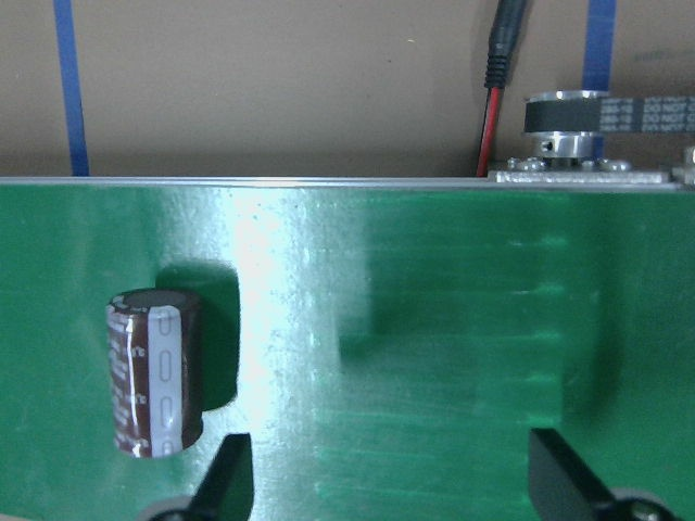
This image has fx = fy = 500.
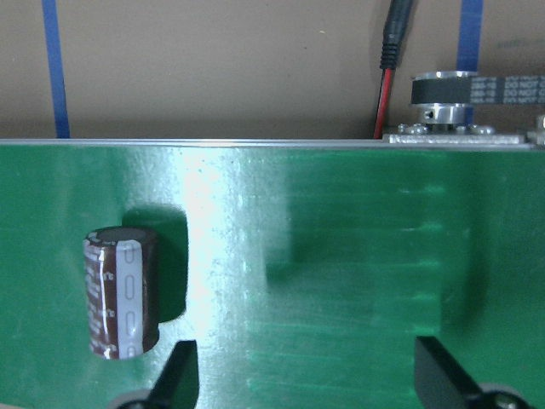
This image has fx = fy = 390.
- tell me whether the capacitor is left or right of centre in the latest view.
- left
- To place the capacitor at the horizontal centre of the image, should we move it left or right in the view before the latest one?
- right
